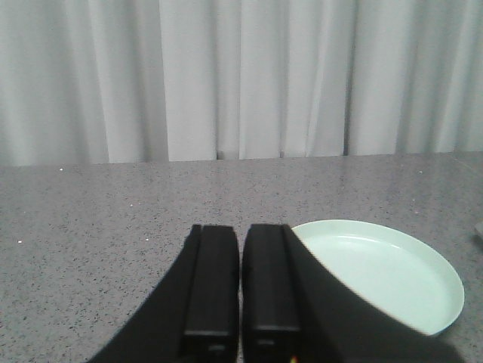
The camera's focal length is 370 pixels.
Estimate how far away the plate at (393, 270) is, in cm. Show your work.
Actual size ≈ 17.7 cm
Opposite edges: (319, 221), (459, 314)
Size in the image = √((459 − 319)² + (314 − 221)²) = 168 px
Distance from the camera = focal length × actual size ÷ size in the image = 370 × 17.7 ÷ 168 = 39.0 cm
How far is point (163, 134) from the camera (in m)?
0.751
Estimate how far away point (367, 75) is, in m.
0.699
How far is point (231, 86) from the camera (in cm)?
71.1
